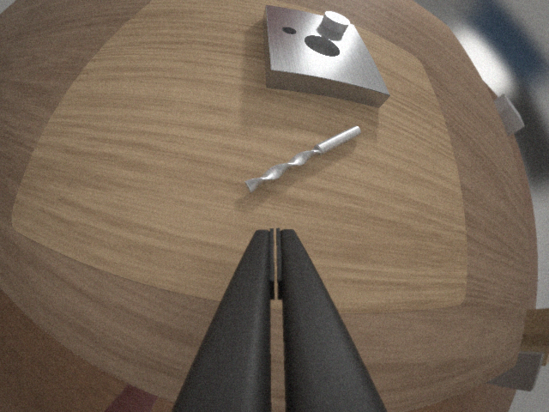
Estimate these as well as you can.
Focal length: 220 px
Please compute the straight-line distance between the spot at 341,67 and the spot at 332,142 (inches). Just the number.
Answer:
3
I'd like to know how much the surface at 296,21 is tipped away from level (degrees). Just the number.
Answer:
0
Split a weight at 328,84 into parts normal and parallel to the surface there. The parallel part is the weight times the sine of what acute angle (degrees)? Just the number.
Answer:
89
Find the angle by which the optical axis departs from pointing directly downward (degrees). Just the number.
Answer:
20
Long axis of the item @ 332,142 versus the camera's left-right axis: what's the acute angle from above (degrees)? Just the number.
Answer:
34
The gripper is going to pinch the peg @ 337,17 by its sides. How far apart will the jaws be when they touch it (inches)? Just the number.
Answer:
1
